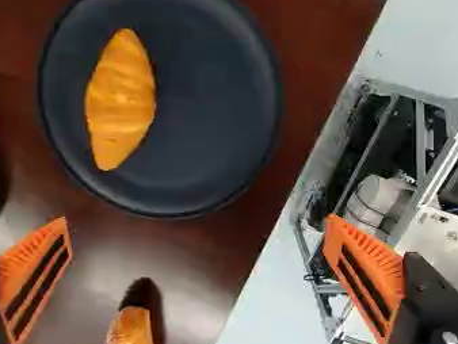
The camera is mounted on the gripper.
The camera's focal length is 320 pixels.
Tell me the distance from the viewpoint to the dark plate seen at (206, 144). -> 349 mm.
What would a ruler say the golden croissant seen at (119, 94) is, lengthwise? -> 121 mm.
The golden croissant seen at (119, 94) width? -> 65 mm.
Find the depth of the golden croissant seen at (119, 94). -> 299 mm.
